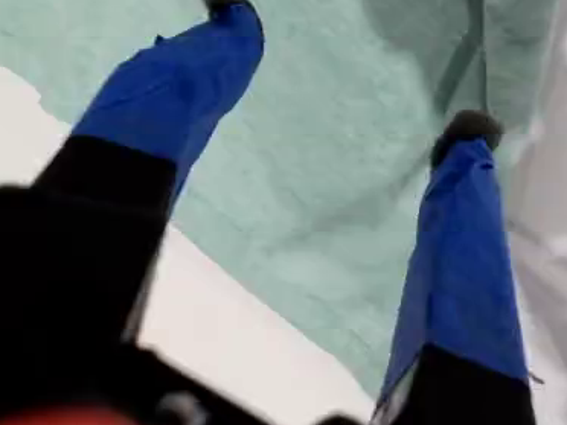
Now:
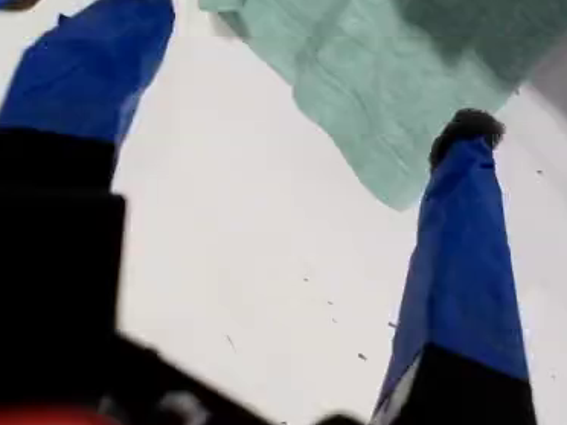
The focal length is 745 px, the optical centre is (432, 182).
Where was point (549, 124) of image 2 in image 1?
[327, 265]
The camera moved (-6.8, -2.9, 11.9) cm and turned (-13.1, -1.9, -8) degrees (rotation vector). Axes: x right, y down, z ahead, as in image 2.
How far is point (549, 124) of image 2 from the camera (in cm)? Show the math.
Same point in image 1: (327, 265)
Lens distortion: small
With the camera's turn undone = (327, 265) rotated by (13.1, 1.9, 8) degrees = (353, 81)
Shift in x = 353 - 549 = -196 px
Pixels from centre = 353 - 432 = -79 px
Depth = (focal length * move right - pixels from centre * move ahead) / shift = (745 * (-6.8) - (-79) * 11.9) / (-196) = (-5066 - (-940.1)) / (-196) = -4125.9 / (-196) = 21.1 cm
